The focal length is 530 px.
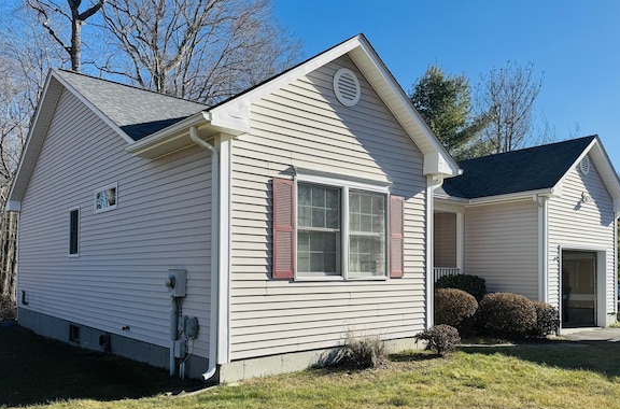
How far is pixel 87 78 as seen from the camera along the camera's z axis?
11340 millimetres

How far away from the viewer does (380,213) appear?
906 cm

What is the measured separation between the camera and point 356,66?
8911 millimetres

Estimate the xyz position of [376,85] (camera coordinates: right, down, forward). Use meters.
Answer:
(1.14, -2.05, 9.10)

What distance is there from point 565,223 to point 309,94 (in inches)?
343

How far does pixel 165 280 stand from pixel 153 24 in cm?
1879

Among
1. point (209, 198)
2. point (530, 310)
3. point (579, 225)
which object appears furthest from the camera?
point (579, 225)

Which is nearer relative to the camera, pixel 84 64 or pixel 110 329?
pixel 110 329

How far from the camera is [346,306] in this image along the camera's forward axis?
836 cm

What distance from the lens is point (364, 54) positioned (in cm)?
867

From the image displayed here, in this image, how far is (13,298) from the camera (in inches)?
734

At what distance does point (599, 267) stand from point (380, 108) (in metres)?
9.70

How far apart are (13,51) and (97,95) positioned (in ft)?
46.7

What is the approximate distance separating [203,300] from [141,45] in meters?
19.6

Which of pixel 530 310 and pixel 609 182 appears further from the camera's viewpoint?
pixel 609 182

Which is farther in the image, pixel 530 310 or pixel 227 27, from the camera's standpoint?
pixel 227 27

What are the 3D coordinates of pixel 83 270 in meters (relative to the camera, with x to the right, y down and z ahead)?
(-4.55, 1.33, 10.71)

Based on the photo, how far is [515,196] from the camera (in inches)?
514

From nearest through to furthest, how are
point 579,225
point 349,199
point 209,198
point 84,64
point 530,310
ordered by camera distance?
point 209,198
point 349,199
point 530,310
point 579,225
point 84,64

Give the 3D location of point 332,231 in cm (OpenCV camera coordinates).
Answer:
(35, 43, 831)

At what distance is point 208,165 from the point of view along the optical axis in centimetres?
719

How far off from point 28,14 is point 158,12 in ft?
16.8

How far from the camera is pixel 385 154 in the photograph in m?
9.25
